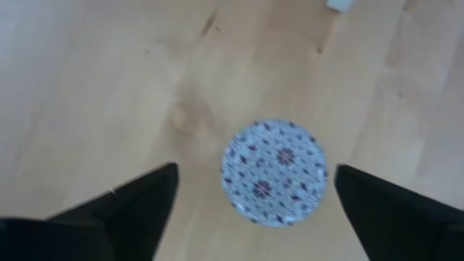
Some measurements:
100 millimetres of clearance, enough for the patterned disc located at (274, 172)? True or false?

true

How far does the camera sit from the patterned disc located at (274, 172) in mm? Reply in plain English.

It's 136 millimetres away.

